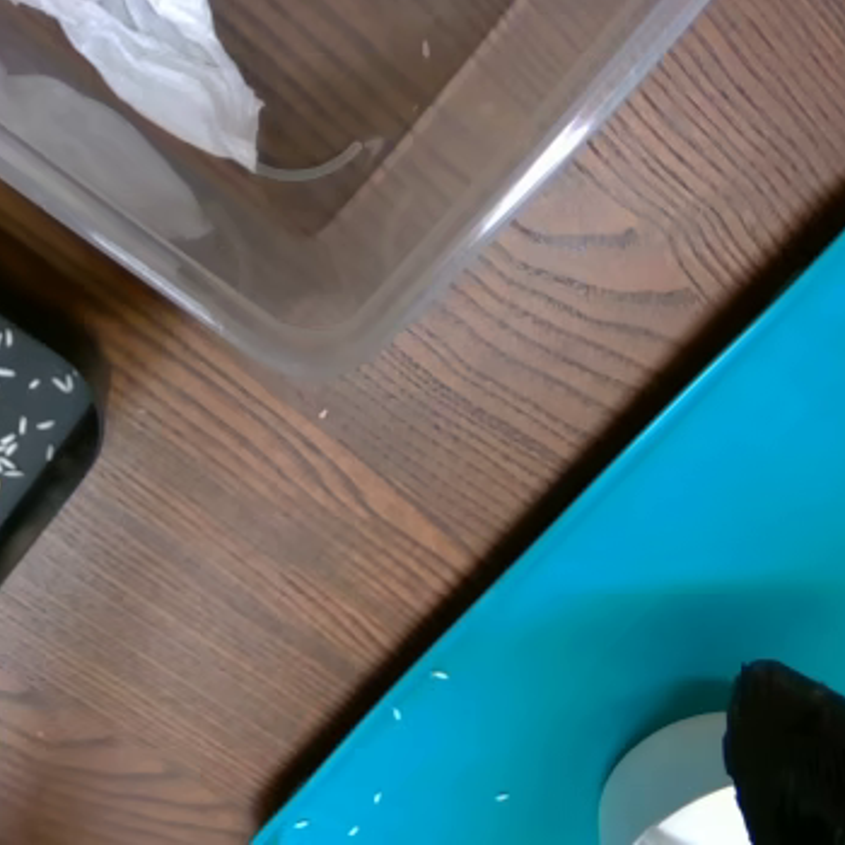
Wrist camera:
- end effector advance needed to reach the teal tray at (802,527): 7 inches.
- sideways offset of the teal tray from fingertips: Right 7 inches.
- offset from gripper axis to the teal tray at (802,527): Right 7 inches and down 4 inches.
